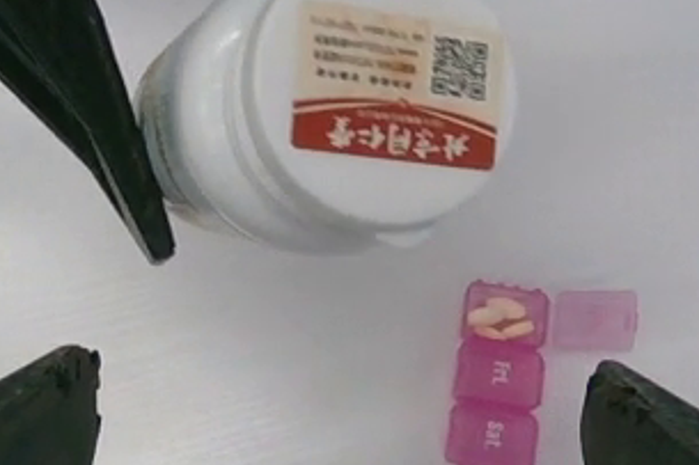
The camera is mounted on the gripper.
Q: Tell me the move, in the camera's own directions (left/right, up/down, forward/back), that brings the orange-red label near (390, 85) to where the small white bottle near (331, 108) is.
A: left: 0.8 cm, then down: 0.4 cm, then back: 0.2 cm
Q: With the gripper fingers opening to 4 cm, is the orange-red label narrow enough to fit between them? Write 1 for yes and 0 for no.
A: 1
